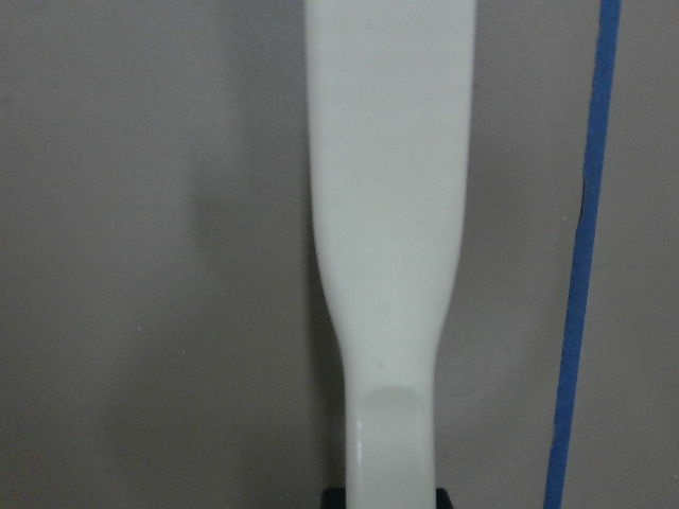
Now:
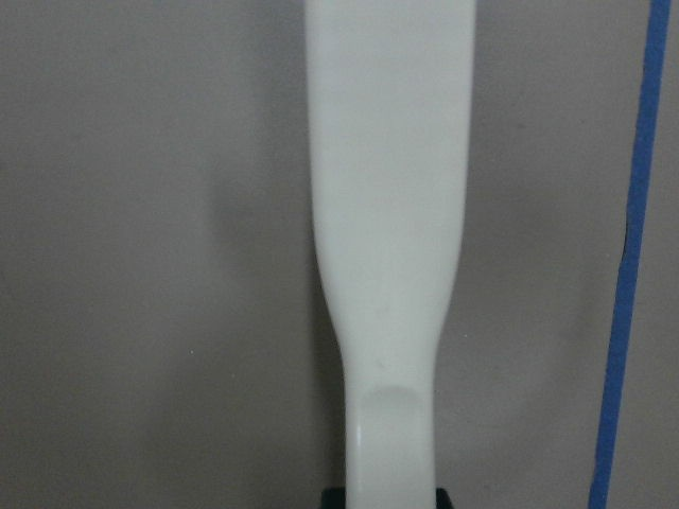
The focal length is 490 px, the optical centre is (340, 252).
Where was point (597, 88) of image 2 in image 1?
[553, 44]
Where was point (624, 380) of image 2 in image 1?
[582, 344]
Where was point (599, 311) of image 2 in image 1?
[557, 275]
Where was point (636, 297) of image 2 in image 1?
[593, 260]
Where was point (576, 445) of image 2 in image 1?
[536, 412]
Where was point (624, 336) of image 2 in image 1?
[582, 300]
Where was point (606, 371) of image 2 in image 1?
[564, 336]
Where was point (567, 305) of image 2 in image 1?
[524, 271]
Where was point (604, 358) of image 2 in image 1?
[562, 324]
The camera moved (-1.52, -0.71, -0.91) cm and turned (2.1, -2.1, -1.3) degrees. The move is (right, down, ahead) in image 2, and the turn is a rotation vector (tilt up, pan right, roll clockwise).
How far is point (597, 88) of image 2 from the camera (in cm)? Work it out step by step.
Same point in image 1: (553, 44)
Lens distortion: small
Corrected for the turn = (553, 44) rotated by (-2.1, 2.1, 1.3) degrees = (576, 67)
Disparity in x = 576 - 597 = -21 px
Pixels from centre = 576 - 340 = 236 px
Depth = (focal length * move right - pixels from centre * move ahead) / disparity = (490 * (-1.52) - 236 * (-0.91)) / (-21) = (-744.8 - (-214.76)) / (-21) = -530.04 / (-21) = 25.2 cm
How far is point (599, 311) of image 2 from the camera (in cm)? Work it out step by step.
Same point in image 1: (557, 275)
Lens distortion: small
Corrected for the turn = (557, 275) rotated by (-2.1, 2.1, 1.3) degrees = (579, 299)
Disparity in x = 579 - 599 = -20 px
Pixels from centre = 579 - 340 = 239 px
Depth = (focal length * move right - pixels from centre * move ahead) / disparity = (490 * (-1.52) - 239 * (-0.91)) / (-20) = (-744.8 - (-217.49)) / (-20) = -527.31 / (-20) = 26.4 cm
